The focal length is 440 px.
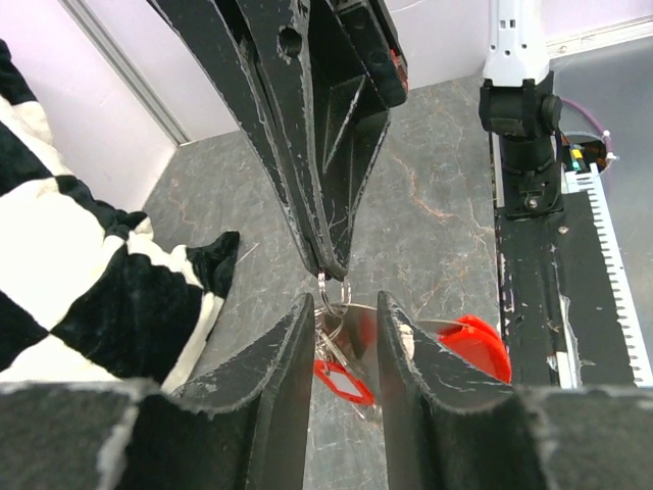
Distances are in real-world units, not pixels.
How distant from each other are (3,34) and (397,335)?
0.94m

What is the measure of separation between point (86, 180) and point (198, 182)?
8.15 inches

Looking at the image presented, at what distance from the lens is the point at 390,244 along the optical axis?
61.6cm

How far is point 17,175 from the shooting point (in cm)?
53.8

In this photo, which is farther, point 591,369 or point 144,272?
point 144,272

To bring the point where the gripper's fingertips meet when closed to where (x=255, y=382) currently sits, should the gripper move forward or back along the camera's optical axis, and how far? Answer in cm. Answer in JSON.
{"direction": "back", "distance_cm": 7.1}

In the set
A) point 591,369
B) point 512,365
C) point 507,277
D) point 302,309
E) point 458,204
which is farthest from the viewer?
point 458,204

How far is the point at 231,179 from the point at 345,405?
0.54 m

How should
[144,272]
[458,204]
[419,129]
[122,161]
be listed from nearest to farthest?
[144,272], [458,204], [419,129], [122,161]

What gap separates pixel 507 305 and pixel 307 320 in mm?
427

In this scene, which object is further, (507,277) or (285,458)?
(507,277)

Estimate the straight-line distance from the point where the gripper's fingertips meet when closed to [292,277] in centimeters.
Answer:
50.5

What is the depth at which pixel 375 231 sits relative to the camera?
643mm

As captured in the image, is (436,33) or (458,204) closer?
(458,204)

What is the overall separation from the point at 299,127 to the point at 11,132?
22.54 inches

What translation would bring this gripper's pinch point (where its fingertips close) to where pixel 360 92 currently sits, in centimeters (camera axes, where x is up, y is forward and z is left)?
(7.9, 2.4, -0.8)

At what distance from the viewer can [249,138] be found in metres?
0.16

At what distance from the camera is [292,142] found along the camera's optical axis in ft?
0.49

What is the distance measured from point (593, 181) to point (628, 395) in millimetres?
612

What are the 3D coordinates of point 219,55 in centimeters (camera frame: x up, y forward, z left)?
(6.3, 14.8, 3.5)

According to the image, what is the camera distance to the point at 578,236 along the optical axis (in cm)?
50.3

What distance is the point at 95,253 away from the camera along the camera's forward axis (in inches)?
22.00

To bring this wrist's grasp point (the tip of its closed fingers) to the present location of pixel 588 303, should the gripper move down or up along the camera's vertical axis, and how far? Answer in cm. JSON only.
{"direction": "down", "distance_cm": 4.3}

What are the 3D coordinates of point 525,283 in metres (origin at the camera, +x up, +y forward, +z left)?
(-0.044, 0.496, -0.231)

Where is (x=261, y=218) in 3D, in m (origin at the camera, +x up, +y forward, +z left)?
(0.045, 0.767, 0.110)

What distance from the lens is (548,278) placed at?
48.8 centimetres

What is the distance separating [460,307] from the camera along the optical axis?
0.51 meters
